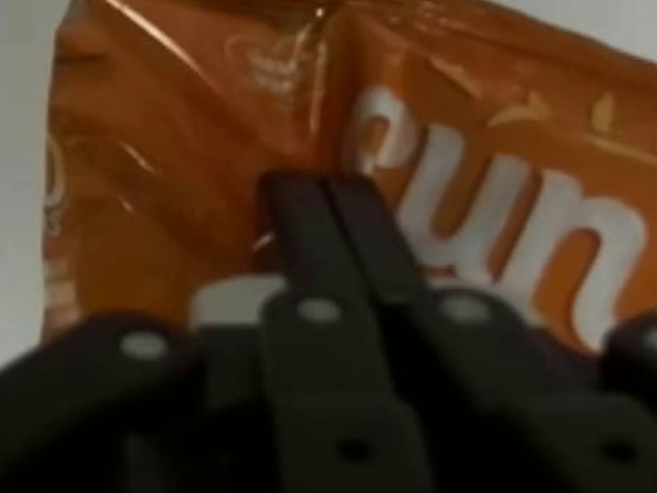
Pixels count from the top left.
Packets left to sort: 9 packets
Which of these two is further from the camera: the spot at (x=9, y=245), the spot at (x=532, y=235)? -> The spot at (x=9, y=245)
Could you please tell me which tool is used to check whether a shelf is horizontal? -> A spirit level
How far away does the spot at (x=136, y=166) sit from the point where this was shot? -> 0.174m
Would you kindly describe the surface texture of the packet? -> The packet's surface is shiny and wrinkled, with visible creases.
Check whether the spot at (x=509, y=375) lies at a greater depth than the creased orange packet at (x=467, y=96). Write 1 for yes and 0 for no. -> 0
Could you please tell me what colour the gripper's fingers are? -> The gripper's fingers are black.
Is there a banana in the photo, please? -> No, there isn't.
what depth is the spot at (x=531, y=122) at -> 0.177m
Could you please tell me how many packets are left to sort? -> 9 packets
